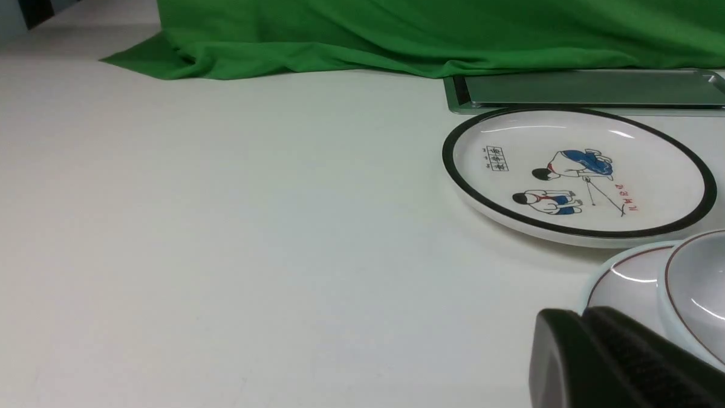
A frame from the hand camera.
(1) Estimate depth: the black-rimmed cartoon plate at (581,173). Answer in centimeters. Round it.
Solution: 42 cm
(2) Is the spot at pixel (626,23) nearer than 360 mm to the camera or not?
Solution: no
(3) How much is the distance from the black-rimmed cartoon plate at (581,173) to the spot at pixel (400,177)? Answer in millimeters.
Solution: 140 mm
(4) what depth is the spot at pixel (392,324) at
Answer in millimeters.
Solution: 304 mm
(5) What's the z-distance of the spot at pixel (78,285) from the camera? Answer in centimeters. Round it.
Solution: 33 cm
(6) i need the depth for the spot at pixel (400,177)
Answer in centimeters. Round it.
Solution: 44 cm
